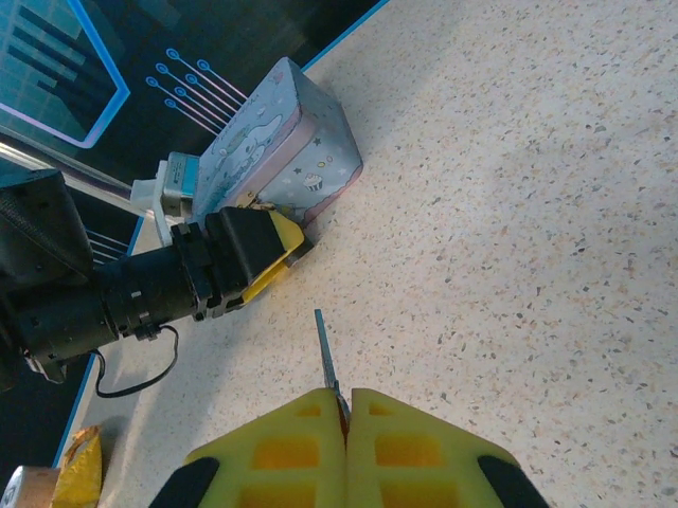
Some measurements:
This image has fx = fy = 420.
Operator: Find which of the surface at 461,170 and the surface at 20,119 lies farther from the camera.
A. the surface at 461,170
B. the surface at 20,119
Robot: B
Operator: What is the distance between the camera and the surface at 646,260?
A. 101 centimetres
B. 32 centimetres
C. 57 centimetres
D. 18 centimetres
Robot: D
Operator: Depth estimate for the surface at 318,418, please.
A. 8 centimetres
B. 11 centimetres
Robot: A
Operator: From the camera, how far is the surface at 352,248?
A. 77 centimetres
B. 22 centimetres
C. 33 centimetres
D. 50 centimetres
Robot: C
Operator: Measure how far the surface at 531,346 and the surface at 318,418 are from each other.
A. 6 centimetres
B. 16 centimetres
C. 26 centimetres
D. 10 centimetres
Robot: B
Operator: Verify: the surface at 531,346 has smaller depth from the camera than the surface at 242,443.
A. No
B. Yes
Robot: A
